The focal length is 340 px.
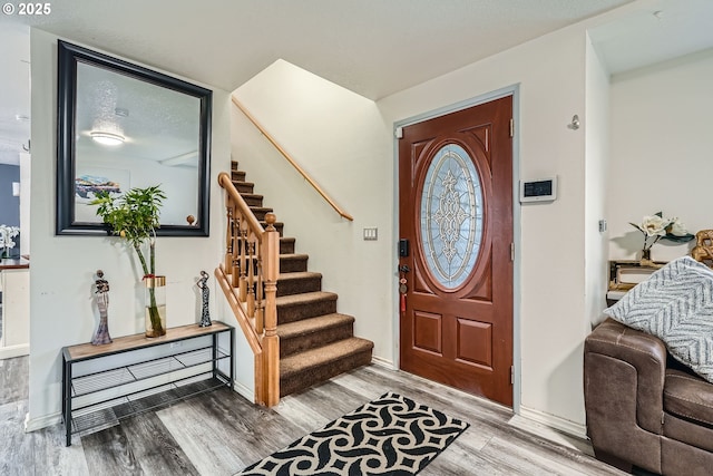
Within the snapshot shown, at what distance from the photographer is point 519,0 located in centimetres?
183

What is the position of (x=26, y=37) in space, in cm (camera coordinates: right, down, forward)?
(-204, -124, 212)

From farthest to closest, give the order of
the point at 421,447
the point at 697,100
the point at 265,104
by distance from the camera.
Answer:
the point at 265,104
the point at 697,100
the point at 421,447

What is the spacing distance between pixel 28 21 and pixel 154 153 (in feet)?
3.02

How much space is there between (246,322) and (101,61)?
201cm

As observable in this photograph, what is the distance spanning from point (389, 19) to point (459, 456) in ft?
8.06

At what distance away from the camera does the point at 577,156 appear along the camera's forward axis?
6.64 feet

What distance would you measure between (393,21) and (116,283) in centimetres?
248

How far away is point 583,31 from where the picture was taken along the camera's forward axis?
1993mm

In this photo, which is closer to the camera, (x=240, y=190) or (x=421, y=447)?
(x=421, y=447)

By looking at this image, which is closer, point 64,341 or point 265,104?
point 64,341

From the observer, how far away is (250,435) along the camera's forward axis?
2.02 metres

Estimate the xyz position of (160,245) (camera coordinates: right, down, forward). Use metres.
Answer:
(-1.47, 0.06, 2.58)

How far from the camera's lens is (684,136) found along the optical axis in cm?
229

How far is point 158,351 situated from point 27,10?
2250 millimetres

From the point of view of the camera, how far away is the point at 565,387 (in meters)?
2.07

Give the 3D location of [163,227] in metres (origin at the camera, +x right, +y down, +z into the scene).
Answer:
(-1.44, -0.07, 2.55)

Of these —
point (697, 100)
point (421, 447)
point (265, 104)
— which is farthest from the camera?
point (265, 104)

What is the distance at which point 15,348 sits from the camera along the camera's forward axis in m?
3.28

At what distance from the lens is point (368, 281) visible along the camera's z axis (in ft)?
10.4

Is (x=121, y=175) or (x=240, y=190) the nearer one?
(x=121, y=175)

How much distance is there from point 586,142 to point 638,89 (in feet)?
3.04

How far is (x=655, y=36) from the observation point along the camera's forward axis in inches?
80.3
